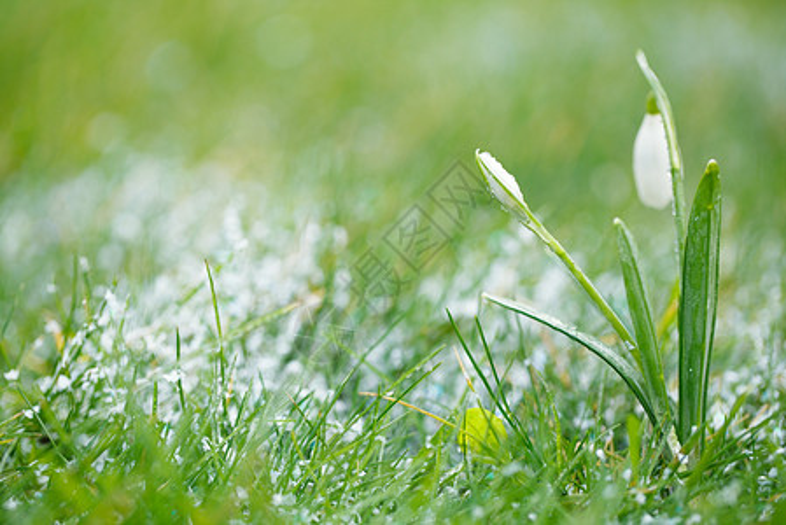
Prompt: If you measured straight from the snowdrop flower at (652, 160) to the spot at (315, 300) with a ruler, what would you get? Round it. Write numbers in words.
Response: twelve centimetres

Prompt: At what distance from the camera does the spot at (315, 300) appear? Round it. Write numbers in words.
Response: thirty-six centimetres

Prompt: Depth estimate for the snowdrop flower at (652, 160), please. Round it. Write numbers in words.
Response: twenty-nine centimetres

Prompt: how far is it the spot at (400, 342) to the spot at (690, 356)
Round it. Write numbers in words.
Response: ten centimetres

